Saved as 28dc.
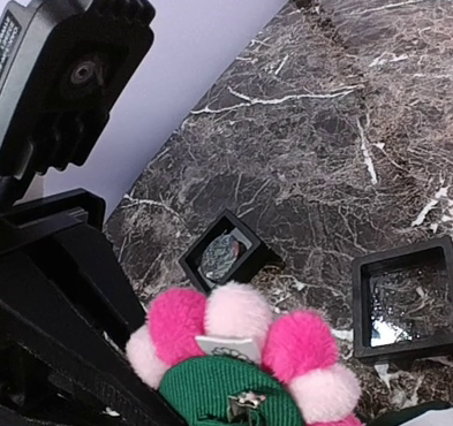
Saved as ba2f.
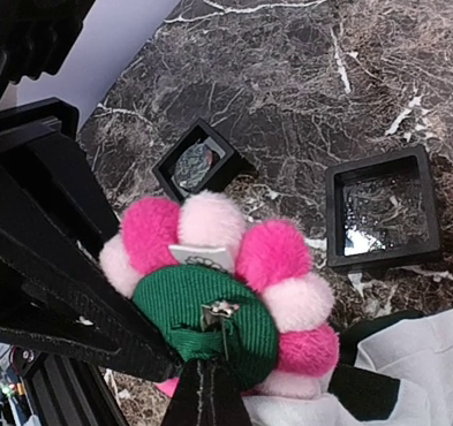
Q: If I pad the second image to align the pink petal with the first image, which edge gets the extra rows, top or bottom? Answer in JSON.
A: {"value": "top"}
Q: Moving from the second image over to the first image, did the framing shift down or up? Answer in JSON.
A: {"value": "up"}
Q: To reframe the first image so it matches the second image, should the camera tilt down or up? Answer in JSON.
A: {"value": "down"}
